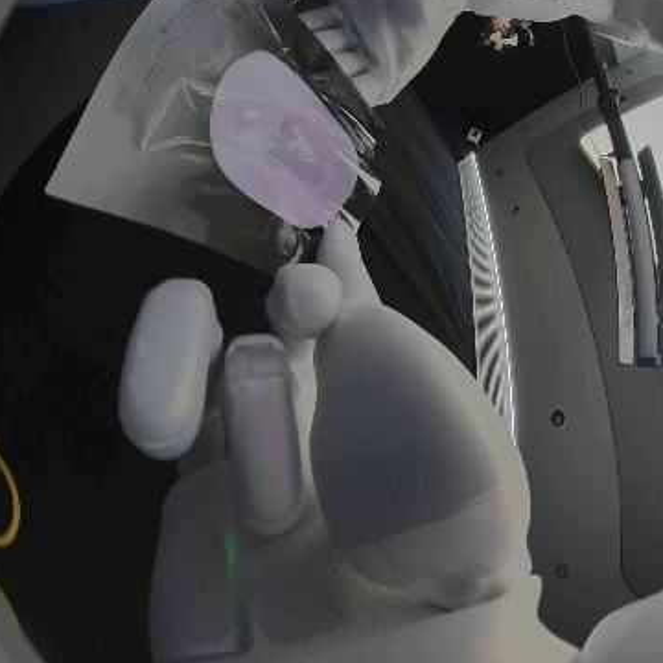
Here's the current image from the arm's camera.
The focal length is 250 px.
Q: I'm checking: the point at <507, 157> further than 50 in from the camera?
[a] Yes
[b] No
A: a
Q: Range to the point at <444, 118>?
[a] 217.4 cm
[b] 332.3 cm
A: a
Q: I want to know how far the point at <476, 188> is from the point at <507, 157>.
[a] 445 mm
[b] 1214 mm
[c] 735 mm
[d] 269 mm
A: a
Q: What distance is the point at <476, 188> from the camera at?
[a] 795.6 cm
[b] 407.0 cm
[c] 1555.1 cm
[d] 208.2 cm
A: d
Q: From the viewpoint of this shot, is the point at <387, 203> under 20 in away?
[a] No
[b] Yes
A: a
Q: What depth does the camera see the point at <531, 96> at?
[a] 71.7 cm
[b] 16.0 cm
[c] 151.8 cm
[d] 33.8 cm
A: c
